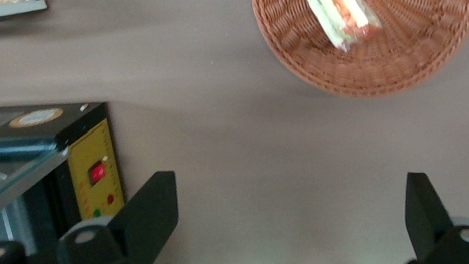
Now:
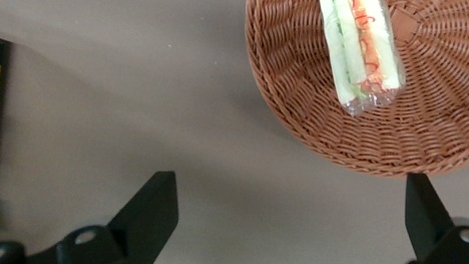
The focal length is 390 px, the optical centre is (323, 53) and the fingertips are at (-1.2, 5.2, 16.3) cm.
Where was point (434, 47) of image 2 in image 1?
out of view
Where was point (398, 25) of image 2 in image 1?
out of view
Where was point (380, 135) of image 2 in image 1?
[381, 67]
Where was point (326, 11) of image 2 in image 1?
out of view
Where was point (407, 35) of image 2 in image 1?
out of view
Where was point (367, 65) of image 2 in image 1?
[343, 17]
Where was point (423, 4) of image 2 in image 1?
out of view
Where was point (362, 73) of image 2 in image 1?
[341, 22]
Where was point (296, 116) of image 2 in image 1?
[316, 75]
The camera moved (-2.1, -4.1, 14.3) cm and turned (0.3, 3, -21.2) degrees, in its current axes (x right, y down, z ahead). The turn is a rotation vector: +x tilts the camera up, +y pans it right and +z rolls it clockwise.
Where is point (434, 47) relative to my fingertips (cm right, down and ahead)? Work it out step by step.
Match in image 1: out of view, so can't triangulate
Estimated depth ~ 39.3 cm
Right of the camera = (x - centre x) * depth / focal length = (434 - 323) * 39.3 / 390 = 11.2 cm
Down from the camera = (y - centre y) * depth / focal length = (47 - 53) * 39.3 / 390 = -0.6 cm
Offset = (right, down, depth) - fingertips = (11.2, -0.6, 39.3) - (-1.2, 5.2, 16.3) = (12.4, -5.8, 23.0) cm
Between the fingers? no
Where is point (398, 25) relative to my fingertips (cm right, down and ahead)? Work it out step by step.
Match in image 1: out of view, so can't triangulate
Estimated depth ~ 38.9 cm
Right of the camera = (x - centre x) * depth / focal length = (398 - 323) * 38.9 / 390 = 7.5 cm
Down from the camera = (y - centre y) * depth / focal length = (25 - 53) * 38.9 / 390 = -2.8 cm
Offset = (right, down, depth) - fingertips = (7.5, -2.8, 38.9) - (-1.2, 5.2, 16.3) = (8.7, -8.0, 22.6) cm
Between the fingers? no
